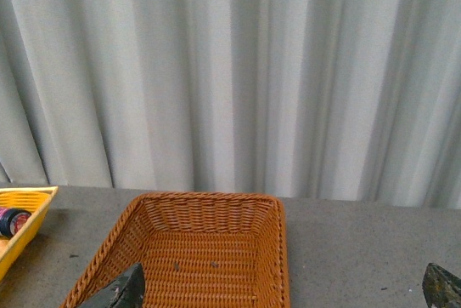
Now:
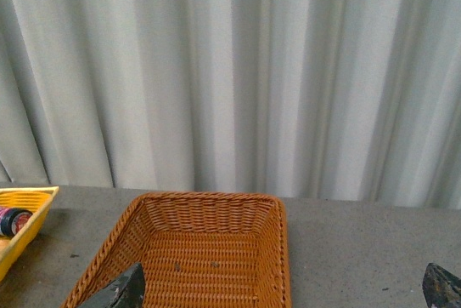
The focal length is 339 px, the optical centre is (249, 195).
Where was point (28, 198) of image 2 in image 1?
[27, 198]
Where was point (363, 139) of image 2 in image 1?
[362, 139]
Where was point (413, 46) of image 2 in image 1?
[411, 46]
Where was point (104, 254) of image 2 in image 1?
[103, 254]
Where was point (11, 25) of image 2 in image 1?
[10, 25]
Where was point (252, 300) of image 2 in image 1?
[251, 300]
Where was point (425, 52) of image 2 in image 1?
[423, 52]
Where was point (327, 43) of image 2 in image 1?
[325, 44]
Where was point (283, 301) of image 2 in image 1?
[282, 301]
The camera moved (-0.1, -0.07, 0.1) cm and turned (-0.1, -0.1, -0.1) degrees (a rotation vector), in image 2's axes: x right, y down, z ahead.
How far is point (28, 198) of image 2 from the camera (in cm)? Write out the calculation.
Same point in image 1: (27, 198)
Lens distortion: small
With the camera's turn undone = (27, 198) rotated by (0.1, 0.1, 0.1) degrees = (28, 197)
Shift in y = 197 - 198 = -1 px, too small to triangulate
Depth by eye ≈ 58.9 cm
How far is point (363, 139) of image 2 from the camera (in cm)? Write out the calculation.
Same point in image 1: (362, 139)
Lens distortion: small
With the camera's turn undone = (362, 139) rotated by (0.1, 0.1, 0.1) degrees = (363, 139)
Shift in x = 363 - 363 = 0 px, too small to triangulate
Depth by eye ≈ 62.5 cm
